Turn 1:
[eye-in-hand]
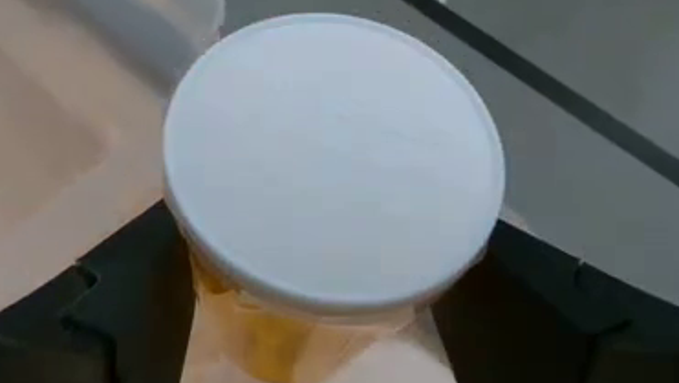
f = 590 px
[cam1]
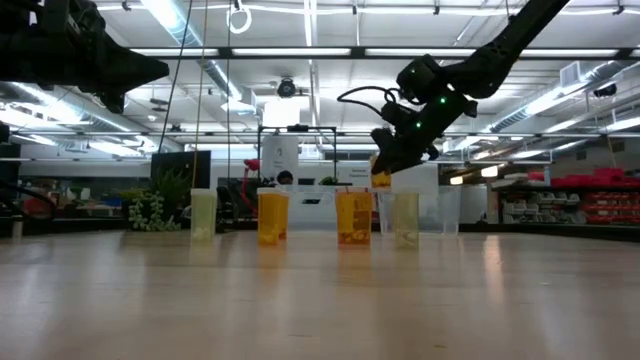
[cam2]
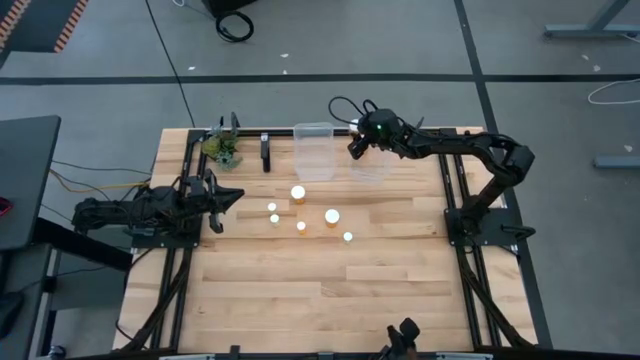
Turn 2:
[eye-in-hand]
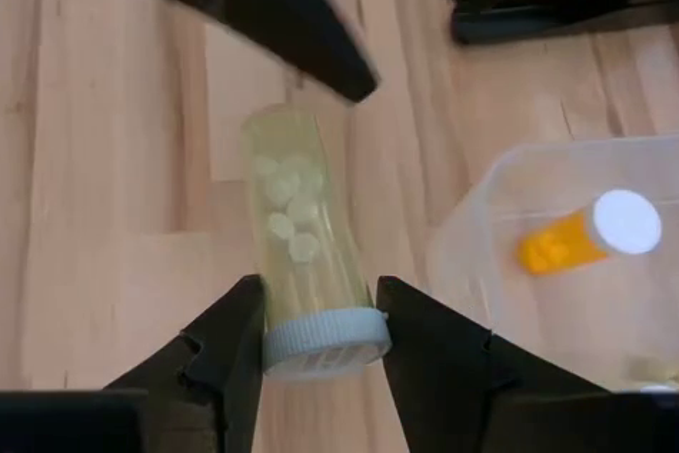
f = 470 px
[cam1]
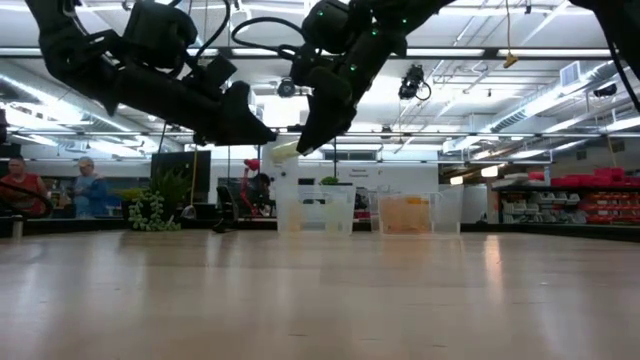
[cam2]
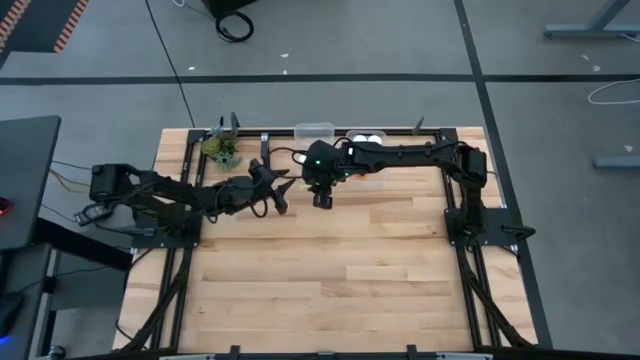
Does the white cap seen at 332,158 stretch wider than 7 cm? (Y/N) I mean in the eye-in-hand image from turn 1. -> N
